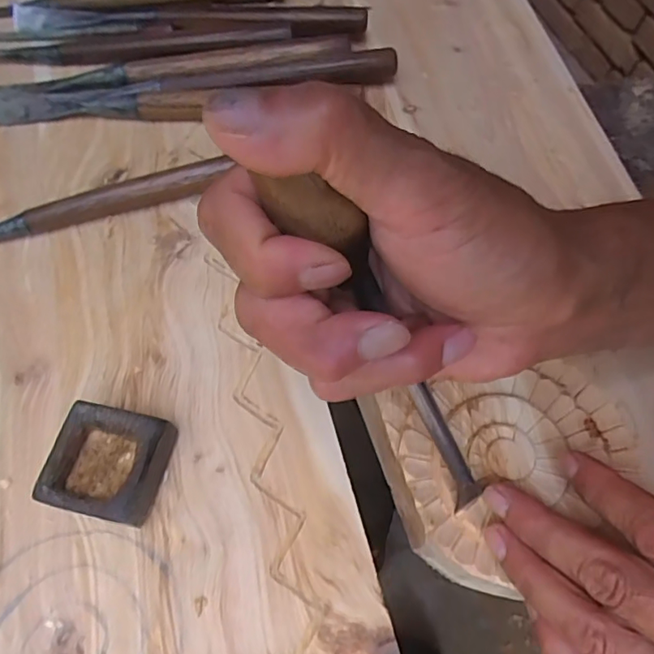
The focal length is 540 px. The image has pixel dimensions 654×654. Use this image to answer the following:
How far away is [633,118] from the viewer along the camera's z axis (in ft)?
1.584

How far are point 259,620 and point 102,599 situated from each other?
71 millimetres

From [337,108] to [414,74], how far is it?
0.985 feet

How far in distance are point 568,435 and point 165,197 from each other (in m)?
0.263

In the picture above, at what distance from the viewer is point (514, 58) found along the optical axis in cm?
39.5

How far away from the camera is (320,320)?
157 millimetres

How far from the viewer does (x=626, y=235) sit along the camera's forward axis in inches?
7.17

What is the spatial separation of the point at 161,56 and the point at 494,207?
0.315 m

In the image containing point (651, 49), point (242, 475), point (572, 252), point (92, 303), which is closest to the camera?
point (572, 252)

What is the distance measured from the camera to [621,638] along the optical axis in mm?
203

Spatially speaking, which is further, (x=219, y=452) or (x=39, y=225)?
(x=39, y=225)

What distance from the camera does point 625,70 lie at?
1.274 m

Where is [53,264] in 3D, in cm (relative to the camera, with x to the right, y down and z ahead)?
(-16.0, -3.6, 31.5)

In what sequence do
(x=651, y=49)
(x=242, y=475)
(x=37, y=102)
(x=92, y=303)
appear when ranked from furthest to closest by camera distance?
(x=651, y=49) → (x=37, y=102) → (x=92, y=303) → (x=242, y=475)

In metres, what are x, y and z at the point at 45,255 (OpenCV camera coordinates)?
(-0.166, -0.042, 0.317)

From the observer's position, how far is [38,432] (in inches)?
10.71

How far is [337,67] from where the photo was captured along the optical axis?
14.19 inches

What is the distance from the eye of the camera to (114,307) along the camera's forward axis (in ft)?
0.994

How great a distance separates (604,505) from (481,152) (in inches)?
9.22

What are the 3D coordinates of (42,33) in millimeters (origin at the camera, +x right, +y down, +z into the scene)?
(-207, -214, 392)

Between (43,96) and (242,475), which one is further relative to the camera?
(43,96)

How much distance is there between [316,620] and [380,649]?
0.098 feet

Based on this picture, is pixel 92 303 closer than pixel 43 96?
Yes
